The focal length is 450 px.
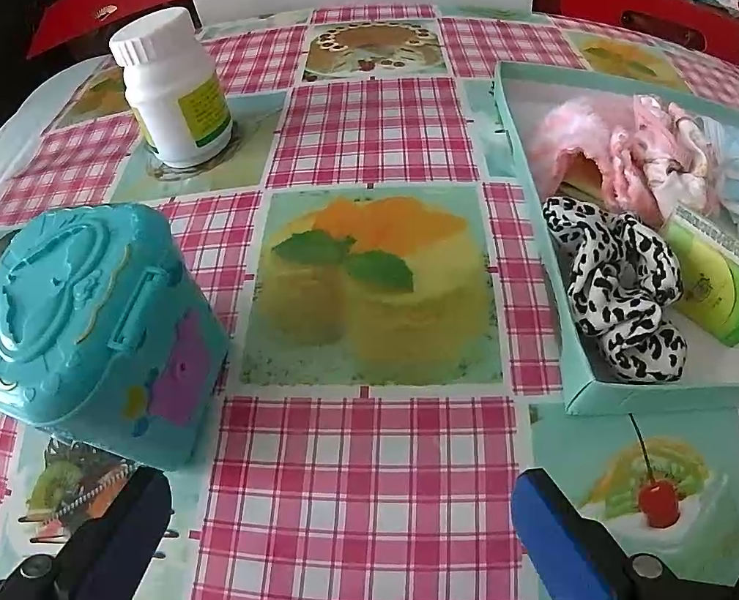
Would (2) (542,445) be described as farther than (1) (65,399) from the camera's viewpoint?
Yes

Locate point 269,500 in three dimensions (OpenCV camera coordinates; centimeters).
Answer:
(-3.7, 7.5, 15.3)

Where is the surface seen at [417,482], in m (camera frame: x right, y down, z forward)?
(0.018, 0.066, 0.154)

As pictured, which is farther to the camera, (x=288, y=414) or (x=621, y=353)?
(x=288, y=414)

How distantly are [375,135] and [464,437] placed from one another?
189mm

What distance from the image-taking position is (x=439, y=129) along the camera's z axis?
266 mm

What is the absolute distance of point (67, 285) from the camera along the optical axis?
11.0 centimetres

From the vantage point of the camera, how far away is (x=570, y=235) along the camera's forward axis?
166 mm

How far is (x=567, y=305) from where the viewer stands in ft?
0.503

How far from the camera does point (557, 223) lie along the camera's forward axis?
0.166m

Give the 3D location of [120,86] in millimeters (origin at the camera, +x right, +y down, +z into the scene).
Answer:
(-234, -216, 353)

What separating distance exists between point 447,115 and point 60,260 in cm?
24.1

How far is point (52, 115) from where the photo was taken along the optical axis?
348 mm

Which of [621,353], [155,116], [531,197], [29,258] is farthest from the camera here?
[155,116]

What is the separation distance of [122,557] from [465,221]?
0.660ft

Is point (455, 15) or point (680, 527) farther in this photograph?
point (455, 15)

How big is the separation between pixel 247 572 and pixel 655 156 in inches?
10.09

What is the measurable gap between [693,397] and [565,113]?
0.533ft

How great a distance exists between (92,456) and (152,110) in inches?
7.60

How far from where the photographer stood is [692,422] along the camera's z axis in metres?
0.153

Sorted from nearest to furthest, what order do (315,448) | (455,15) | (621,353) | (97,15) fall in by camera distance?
1. (621,353)
2. (315,448)
3. (455,15)
4. (97,15)

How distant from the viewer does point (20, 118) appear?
0.366 meters

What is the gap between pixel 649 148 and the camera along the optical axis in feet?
0.601
